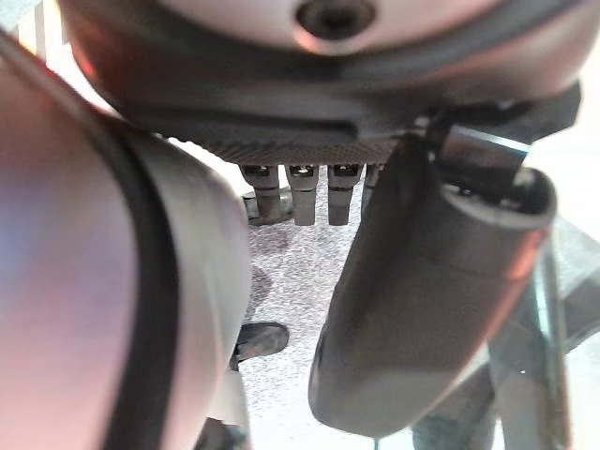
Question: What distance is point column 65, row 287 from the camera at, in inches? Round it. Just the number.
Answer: 2

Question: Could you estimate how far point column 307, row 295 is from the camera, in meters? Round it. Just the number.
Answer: 0.61

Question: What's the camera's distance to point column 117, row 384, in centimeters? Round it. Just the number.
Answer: 6

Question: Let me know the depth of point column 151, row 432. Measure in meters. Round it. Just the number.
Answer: 0.07

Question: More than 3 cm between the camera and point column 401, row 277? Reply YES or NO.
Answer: YES.

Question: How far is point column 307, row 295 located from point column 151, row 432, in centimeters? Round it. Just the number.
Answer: 55

